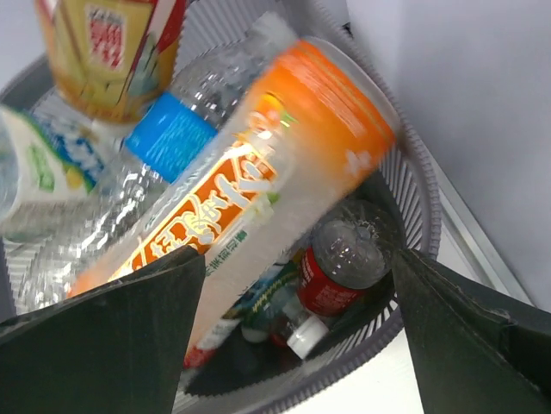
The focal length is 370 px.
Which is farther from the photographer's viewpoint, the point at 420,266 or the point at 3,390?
the point at 420,266

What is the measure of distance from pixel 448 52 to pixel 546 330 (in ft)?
1.09

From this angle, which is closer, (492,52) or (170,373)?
(170,373)

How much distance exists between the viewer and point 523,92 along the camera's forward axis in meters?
0.26

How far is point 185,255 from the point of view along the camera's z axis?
5.21 inches

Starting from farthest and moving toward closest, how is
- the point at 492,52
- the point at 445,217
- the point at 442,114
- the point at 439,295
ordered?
the point at 445,217
the point at 442,114
the point at 492,52
the point at 439,295

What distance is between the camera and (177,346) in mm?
123

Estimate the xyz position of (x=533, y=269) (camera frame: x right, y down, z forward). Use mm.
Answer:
(261, 63, 353)

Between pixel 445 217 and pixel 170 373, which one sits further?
pixel 445 217

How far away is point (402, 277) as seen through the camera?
134 mm

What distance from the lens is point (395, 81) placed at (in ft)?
1.57

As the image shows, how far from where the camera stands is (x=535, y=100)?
249 mm

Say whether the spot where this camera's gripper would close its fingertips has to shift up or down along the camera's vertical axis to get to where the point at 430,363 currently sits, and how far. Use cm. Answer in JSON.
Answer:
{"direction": "down", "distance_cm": 2.8}

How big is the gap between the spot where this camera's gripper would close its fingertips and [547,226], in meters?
0.27

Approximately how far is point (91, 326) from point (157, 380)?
0.04 m

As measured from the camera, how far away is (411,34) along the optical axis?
37.4cm

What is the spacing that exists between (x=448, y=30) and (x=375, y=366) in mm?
353

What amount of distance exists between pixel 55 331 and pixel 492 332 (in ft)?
0.27

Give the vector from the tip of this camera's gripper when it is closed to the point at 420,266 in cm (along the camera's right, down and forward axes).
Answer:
(3.7, 0.1, -3.3)

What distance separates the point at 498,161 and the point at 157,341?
1.108 ft

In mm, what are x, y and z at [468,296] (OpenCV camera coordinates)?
(48, 22, 87)

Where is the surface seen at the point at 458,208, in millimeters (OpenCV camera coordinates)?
(223, 2, 434)

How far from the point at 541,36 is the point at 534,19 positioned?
0.47 inches

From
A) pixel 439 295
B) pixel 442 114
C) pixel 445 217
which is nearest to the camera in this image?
pixel 439 295

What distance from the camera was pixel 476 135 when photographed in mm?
346

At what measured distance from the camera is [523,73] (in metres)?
0.25

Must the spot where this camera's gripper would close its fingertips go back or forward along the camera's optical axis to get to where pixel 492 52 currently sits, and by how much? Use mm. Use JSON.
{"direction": "forward", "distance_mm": 123}
